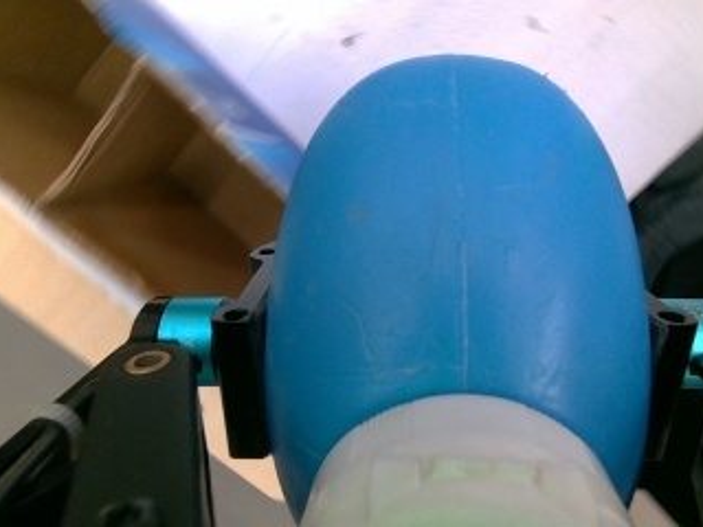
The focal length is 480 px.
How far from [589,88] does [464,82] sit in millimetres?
345

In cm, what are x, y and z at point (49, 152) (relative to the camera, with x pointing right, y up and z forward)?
(-18.2, 6.7, 30.2)

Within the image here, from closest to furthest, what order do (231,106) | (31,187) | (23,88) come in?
1. (31,187)
2. (231,106)
3. (23,88)

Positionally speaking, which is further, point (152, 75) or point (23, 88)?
point (23, 88)

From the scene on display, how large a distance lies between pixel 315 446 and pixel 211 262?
295mm

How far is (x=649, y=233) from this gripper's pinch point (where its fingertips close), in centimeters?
47.9

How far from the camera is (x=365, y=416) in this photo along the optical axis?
0.068m

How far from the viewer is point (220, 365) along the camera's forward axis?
0.086m

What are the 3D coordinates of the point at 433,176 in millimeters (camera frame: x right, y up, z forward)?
(13, 14, 76)

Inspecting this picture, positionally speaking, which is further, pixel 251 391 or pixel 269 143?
pixel 269 143

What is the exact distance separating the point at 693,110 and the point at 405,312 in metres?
0.420

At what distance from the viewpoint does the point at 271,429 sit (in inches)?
3.21

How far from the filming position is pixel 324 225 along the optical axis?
0.261ft

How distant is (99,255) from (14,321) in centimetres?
110.2

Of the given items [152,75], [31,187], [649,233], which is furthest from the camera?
[649,233]

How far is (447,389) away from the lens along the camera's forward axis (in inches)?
2.61

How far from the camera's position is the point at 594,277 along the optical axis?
0.072m

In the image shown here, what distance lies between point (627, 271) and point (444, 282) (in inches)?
1.28

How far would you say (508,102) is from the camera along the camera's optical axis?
0.083 meters

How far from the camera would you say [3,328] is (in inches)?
45.50

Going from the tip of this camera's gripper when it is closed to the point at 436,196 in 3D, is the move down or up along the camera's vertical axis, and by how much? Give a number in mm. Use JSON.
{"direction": "up", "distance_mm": 18}

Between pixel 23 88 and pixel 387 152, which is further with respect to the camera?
pixel 23 88

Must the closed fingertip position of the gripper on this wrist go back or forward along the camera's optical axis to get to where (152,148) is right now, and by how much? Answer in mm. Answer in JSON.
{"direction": "forward", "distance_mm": 214}

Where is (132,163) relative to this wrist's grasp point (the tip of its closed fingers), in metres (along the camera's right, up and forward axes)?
(-0.157, 0.071, 0.202)

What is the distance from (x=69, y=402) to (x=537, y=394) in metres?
0.071

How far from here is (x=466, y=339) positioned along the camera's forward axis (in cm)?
6.8

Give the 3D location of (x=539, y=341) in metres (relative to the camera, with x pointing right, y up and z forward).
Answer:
(0.027, -0.011, 0.068)
